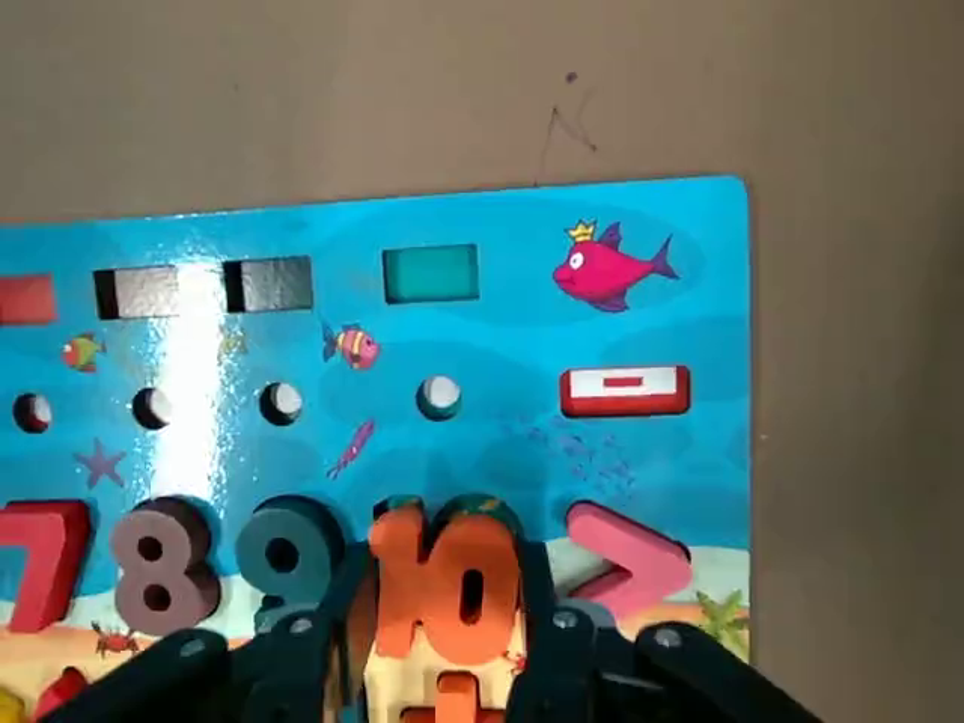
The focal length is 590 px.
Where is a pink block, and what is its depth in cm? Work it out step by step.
Pixel: (654, 568)
Edges: (601, 604), (640, 524)
Size in the image = sqrt((640 - 601)^2 + (604 - 524)^2) = 89 px
Actual size: about 2.3 cm
Distance = focal length * actual size / size in the image = 590 * 2.3 / 89 = 15.2 cm
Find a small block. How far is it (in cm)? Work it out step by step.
Pixel: (27, 302)
Edges: (28, 276), (28, 324)
Size in the image = 324 - 276 = 48 px
Actual size: about 1.4 cm
Distance = focal length * actual size / size in the image = 590 * 1.4 / 48 = 17.2 cm
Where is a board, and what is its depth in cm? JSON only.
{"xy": [523, 354], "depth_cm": 15.1}
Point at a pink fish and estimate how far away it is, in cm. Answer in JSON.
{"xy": [597, 274], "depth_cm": 14.7}
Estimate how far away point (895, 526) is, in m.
0.15
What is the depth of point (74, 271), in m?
0.16
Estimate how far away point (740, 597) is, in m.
0.15
